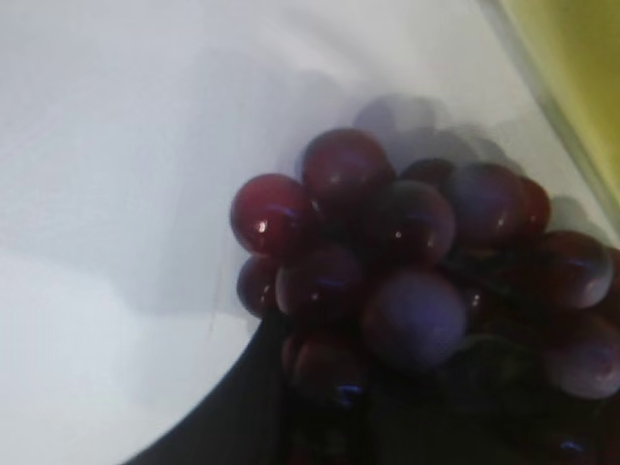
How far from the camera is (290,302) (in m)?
0.100

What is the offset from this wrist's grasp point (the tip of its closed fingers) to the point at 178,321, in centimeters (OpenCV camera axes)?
(-4.0, -0.2, 1.7)

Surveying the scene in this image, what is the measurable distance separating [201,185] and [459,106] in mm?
71

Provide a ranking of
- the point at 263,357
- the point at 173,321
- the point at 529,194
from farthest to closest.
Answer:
the point at 173,321
the point at 529,194
the point at 263,357

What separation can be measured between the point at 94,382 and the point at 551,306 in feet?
0.414

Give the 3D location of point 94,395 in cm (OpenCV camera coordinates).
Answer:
(-6.4, 5.3, 14.3)

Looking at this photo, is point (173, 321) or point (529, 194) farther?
point (173, 321)

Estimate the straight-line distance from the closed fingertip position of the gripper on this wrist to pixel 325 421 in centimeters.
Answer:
2.9

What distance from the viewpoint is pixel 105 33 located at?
116 mm

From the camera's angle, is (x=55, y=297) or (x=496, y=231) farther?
(x=55, y=297)

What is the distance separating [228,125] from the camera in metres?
0.123

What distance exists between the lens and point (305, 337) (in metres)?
0.099

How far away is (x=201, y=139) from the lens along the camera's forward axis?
0.124m

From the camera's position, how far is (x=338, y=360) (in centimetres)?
9.3

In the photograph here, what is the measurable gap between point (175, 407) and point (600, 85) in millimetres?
148

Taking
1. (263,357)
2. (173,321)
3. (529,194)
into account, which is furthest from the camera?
(173,321)

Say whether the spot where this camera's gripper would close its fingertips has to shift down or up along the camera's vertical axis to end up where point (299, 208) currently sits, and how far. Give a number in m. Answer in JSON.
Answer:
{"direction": "up", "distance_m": 0.034}

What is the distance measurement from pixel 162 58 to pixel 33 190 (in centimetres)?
4.9

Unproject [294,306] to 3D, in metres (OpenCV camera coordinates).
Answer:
(-0.003, 0.019, 0.100)

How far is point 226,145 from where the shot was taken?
12.4 centimetres

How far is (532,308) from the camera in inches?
4.42

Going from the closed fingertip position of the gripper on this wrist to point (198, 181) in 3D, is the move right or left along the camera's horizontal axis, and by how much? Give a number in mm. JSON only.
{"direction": "left", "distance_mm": 32}

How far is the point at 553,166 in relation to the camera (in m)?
0.131

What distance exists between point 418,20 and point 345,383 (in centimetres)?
8.7

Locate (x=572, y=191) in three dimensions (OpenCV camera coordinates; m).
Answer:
(0.072, -0.007, 0.133)

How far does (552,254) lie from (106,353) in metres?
0.122
